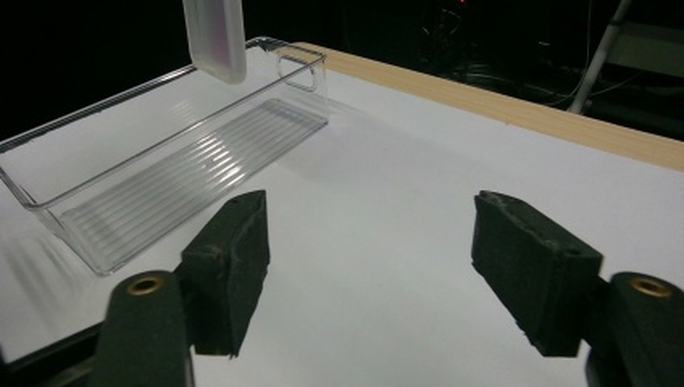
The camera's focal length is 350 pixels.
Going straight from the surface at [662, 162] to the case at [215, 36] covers 0.396 m.
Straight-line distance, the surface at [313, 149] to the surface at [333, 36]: 1.309 m.
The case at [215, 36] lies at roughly 0.220 m from the camera.
